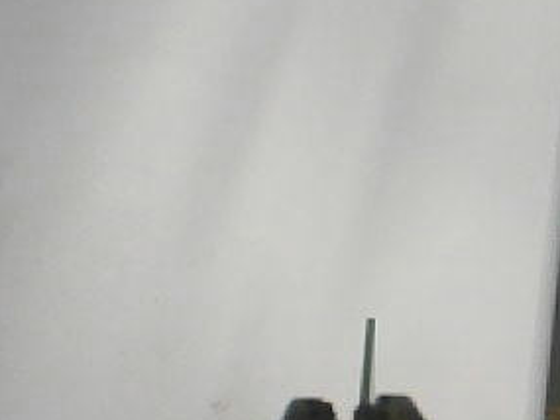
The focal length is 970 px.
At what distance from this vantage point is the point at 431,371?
1.110 feet

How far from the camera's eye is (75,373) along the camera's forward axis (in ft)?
1.095

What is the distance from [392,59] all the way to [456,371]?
144 mm

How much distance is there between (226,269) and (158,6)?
132 millimetres

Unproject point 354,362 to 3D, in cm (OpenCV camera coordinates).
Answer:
(2.6, 5.4, 33.9)

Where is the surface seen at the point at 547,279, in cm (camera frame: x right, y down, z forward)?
(10.1, 2.6, 35.9)

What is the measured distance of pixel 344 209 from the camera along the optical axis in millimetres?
373

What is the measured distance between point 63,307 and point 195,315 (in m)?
0.046

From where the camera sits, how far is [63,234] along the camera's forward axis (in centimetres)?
36.3

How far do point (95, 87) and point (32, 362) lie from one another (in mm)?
120

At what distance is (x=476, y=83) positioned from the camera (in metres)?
0.409

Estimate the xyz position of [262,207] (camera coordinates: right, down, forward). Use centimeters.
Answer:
(-0.7, -0.1, 37.2)

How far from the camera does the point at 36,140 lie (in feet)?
1.261

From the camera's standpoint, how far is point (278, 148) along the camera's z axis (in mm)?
388

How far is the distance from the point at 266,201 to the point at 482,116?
10.0 cm

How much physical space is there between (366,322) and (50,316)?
112mm

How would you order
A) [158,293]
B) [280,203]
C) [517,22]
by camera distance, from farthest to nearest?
[517,22]
[280,203]
[158,293]

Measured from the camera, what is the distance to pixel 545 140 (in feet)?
1.293

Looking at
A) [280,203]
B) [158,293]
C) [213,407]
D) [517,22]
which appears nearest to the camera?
[213,407]

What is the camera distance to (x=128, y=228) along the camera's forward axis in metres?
0.365

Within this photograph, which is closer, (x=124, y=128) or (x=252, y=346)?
(x=252, y=346)

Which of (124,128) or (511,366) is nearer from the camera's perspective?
(511,366)

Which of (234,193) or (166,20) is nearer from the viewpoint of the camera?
(234,193)
